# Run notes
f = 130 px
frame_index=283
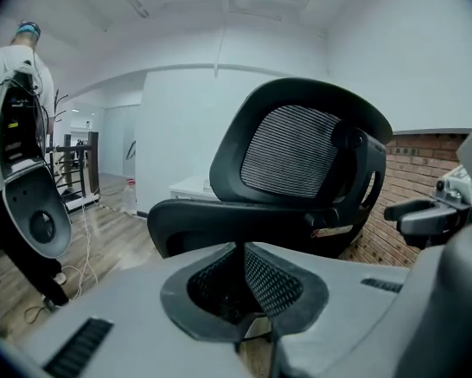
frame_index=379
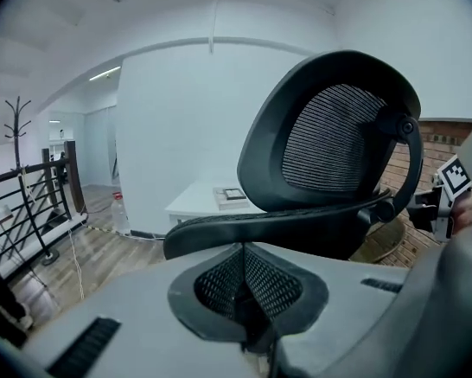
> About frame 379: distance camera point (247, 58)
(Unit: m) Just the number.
0.88
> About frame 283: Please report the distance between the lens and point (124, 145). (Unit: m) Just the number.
3.37
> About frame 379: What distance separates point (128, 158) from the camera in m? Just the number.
1.16
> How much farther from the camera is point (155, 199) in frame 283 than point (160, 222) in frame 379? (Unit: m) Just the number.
0.33
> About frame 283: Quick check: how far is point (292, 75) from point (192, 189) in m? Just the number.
1.73
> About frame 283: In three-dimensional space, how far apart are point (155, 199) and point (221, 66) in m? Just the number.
1.98
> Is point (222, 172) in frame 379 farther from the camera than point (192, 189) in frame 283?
yes
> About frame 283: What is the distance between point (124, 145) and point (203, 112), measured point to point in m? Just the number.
3.81
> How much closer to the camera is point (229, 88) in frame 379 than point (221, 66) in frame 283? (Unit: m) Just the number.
0.22
